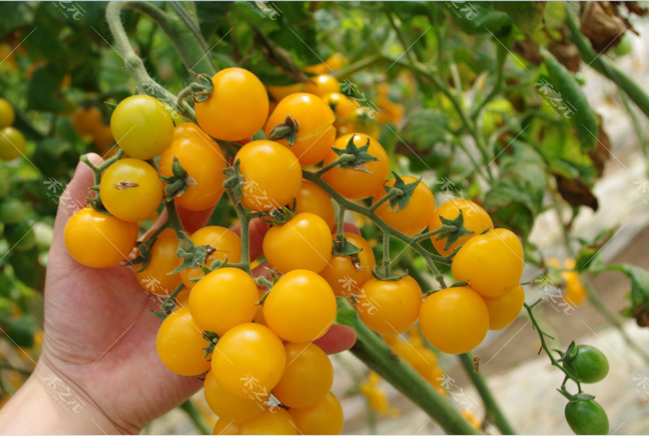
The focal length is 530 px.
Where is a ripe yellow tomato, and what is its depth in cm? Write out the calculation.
Position in the image: (249, 361)
Endpoints: (227, 392), (270, 329)
Apparent size = √((270 − 227)² + (392 − 329)²) = 76 px
Physical size ≈ 2.5 cm
Distance from the camera = focal length × physical size / apparent size = 530 × 2.5 / 76 = 17.4 cm
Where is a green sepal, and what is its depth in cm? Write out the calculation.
Position in the image: (357, 154)
Endpoints: (331, 148), (379, 159)
Apparent size = √((379 − 331)² + (159 − 148)²) = 49 px
Physical size ≈ 1.9 cm
Distance from the camera = focal length × physical size / apparent size = 530 × 1.9 / 49 = 20.6 cm
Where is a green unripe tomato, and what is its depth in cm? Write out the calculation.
Position in the image: (589, 364)
Endpoints: (573, 348), (603, 377)
Apparent size = √((603 − 573)² + (377 − 348)²) = 42 px
Physical size ≈ 1.7 cm
Distance from the camera = focal length × physical size / apparent size = 530 × 1.7 / 42 = 21.5 cm
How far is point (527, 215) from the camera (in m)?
0.309
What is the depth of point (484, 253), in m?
0.190
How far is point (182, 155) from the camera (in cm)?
20.5
